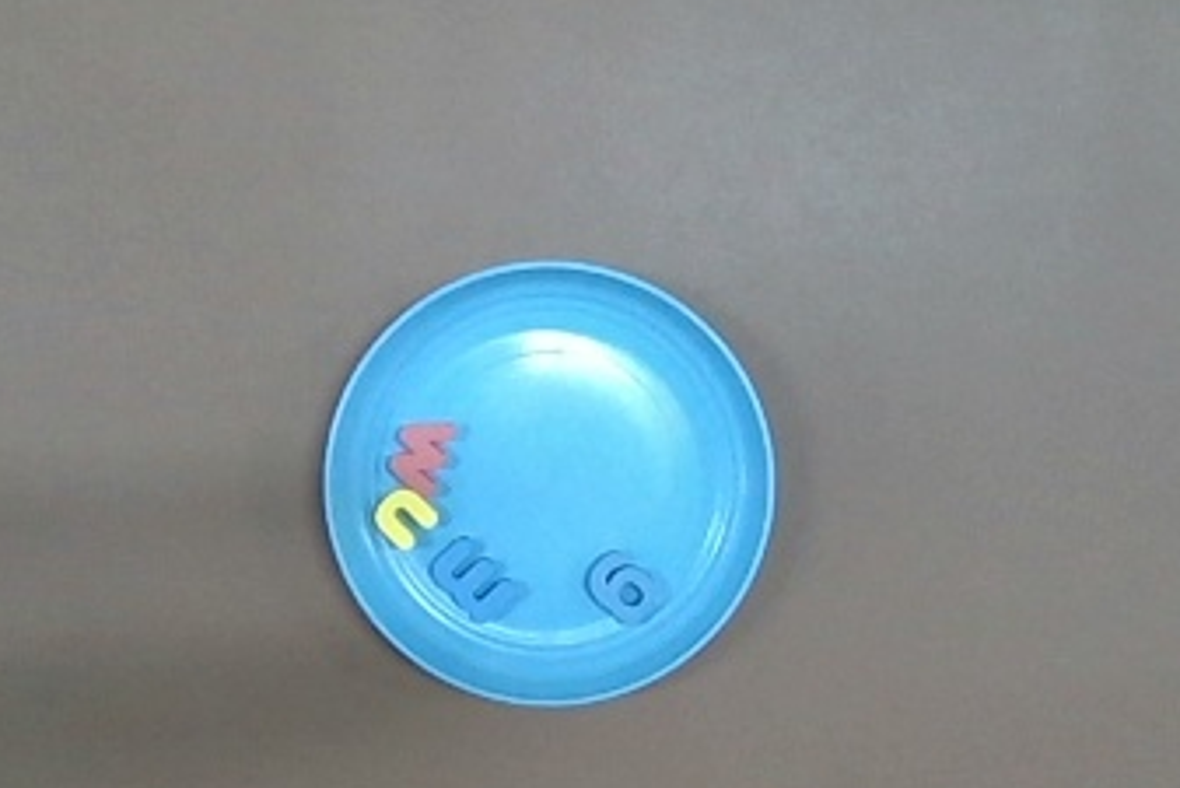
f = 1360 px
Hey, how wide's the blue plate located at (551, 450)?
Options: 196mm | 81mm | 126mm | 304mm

196mm

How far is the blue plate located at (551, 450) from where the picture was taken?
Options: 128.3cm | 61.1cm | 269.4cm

61.1cm

